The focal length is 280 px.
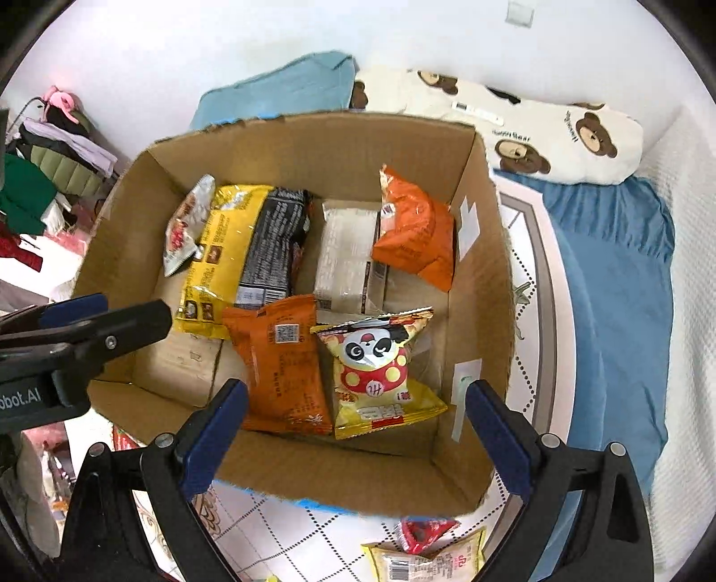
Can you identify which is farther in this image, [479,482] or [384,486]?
[384,486]

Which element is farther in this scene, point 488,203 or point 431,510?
point 488,203

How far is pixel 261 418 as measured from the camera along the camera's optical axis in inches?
7.83

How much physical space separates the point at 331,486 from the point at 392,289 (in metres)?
0.166

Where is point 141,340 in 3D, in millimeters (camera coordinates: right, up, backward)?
(-91, -16, -91)

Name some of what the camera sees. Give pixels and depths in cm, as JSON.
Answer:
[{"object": "small puffed orange bag", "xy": [413, 233], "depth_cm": 19.5}, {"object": "cream bear-print pillow", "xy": [559, 130], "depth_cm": 53.5}, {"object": "white diamond-patterned sheet", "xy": [291, 537], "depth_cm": 19.6}, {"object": "blue pillow", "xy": [286, 93], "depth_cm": 72.2}, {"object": "cartoon panda", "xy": [378, 376], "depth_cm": 17.5}]

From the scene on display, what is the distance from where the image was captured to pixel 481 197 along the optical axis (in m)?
0.168

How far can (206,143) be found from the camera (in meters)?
0.205

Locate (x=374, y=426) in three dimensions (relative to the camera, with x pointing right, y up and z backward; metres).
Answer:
(0.013, -0.087, -0.182)

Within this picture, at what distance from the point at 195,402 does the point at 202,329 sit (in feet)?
0.236

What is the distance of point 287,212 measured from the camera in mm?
240

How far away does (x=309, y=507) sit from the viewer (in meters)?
0.101

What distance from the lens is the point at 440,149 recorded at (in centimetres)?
19.4

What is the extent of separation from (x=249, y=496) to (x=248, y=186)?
0.318 m

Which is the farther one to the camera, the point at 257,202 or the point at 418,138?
the point at 257,202

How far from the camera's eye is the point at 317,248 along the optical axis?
0.253m

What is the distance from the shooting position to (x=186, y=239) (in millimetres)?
223

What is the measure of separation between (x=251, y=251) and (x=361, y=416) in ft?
0.534
